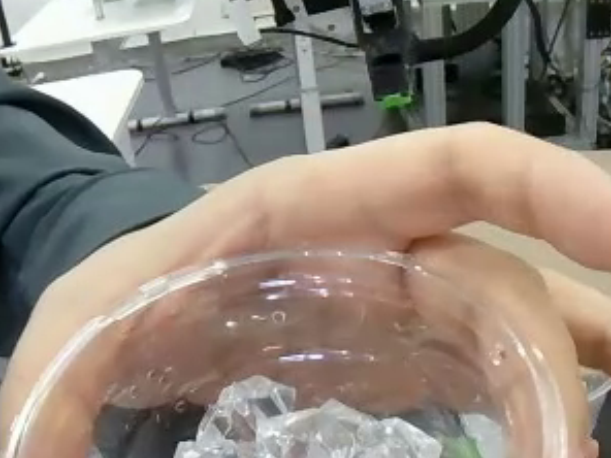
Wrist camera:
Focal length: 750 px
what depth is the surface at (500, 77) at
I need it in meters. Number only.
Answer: 2.478
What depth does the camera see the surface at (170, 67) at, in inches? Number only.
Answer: 146.7
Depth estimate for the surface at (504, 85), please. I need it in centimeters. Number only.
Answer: 227.8
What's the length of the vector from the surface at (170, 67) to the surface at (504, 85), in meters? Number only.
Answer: 1.992
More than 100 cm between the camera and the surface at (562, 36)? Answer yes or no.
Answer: yes
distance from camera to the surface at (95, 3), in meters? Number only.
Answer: 2.229
